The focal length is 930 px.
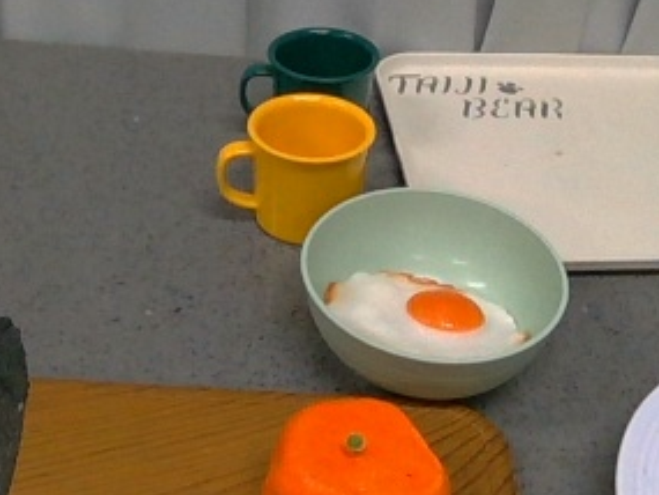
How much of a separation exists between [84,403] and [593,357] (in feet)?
0.88

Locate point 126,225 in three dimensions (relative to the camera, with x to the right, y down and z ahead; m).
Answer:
(-0.127, -0.014, 0.578)

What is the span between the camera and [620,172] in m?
0.66

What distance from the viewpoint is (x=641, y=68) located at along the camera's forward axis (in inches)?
30.37

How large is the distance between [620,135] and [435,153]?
0.487 feet

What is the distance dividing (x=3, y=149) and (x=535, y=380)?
0.40m

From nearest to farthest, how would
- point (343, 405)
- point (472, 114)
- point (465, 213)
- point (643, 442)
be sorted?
1. point (343, 405)
2. point (643, 442)
3. point (465, 213)
4. point (472, 114)

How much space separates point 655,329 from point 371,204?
0.18m

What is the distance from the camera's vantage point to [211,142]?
26.23 inches

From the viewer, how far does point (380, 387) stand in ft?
1.57

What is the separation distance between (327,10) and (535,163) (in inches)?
8.74

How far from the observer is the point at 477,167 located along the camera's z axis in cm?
65.2

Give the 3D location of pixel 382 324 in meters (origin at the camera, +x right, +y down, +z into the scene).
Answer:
(0.027, 0.039, 0.473)

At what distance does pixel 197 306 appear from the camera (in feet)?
1.71

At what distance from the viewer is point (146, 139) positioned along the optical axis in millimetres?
662

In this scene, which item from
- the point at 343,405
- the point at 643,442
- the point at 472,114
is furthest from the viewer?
the point at 472,114

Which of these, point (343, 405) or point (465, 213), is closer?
point (343, 405)

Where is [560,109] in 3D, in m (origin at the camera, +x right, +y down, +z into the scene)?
(0.182, -0.109, 0.724)

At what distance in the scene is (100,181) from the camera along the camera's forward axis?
618mm

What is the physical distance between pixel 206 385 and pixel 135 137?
0.25 meters

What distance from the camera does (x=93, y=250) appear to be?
1.826 ft

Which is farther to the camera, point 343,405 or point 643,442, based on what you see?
point 643,442
